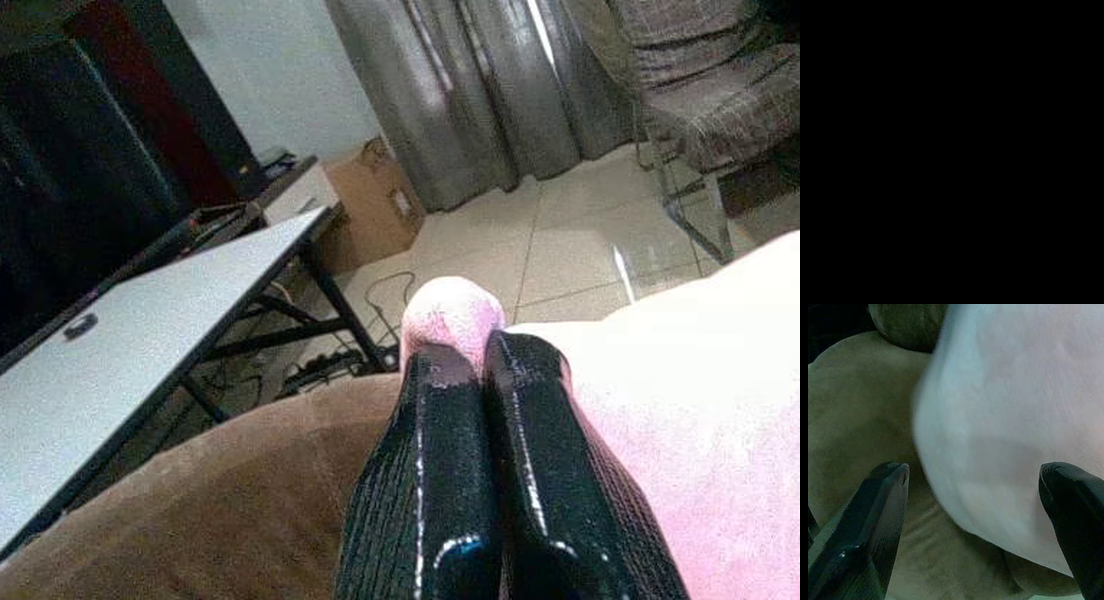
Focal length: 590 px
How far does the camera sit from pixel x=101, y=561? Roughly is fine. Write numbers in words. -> Nineteen inches.
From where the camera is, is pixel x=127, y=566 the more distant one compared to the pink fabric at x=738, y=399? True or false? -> True.
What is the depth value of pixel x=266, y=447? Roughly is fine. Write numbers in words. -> Twenty-one inches.
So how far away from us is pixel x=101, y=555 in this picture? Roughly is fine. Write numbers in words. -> Nineteen inches.
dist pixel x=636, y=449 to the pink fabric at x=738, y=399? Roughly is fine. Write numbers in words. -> One inch.
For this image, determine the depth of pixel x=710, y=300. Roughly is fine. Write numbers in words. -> Six inches.
